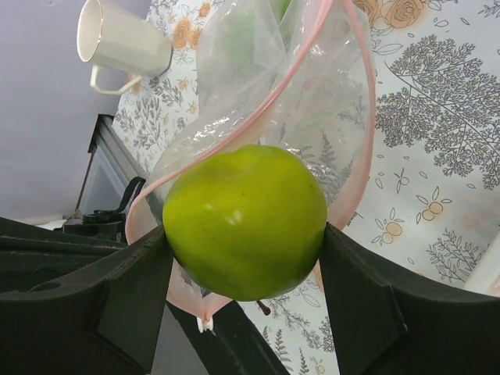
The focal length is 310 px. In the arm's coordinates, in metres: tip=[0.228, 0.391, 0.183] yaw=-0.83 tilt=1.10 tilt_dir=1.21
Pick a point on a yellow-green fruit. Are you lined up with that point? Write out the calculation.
Yellow-green fruit: pixel (245, 212)
Spot straight below the gripper: (373, 219)
Gap right in the picture: about 0.026 m, ignoring height (the point only appears left of the landing spot because of the viewpoint)
Gap up in the picture: about 0.009 m
Picture right, in the arm's axes = (cos(yaw), sin(yaw)) = (cos(-0.83), sin(-0.83)) = (0.675, -0.738)
Picture up, in the arm's axes = (-sin(yaw), cos(yaw)) = (0.738, 0.675)
Move = gap right * picture right + gap up * picture up = 0.026 * (0.675, -0.738) + 0.009 * (0.738, 0.675) = (0.024, -0.013) m
Goal = tip + move = (0.228, 0.391) + (0.024, -0.013) = (0.252, 0.378) m
Distance to move = sqrt(0.024^2 + (-0.013)^2) = 0.027 m
Lined up (within 0.02 m)? 0.027 >= 0.02, so no
